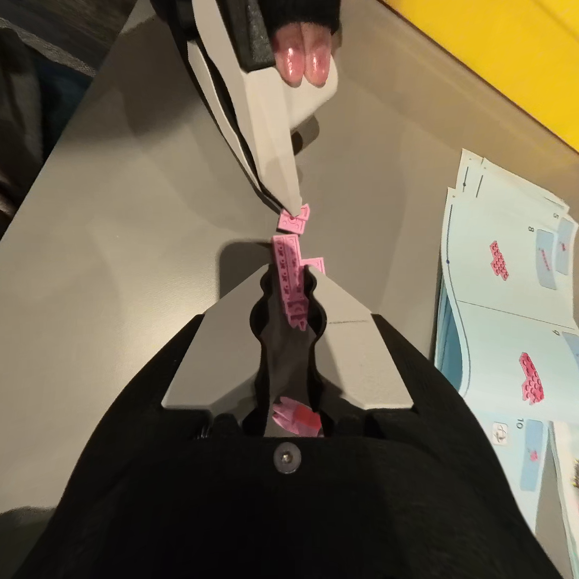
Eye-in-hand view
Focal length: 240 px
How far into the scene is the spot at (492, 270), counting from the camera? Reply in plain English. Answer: Approximately 198 millimeters.
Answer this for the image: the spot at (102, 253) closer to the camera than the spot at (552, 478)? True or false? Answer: true
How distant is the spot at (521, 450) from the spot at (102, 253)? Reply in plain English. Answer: Straight line: 329 millimeters.
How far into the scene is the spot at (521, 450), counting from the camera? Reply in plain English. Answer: Approximately 194 millimeters.
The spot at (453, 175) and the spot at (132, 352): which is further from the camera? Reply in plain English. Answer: The spot at (453, 175) lies farther out.
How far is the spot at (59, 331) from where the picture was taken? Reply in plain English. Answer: 125 millimeters from the camera.
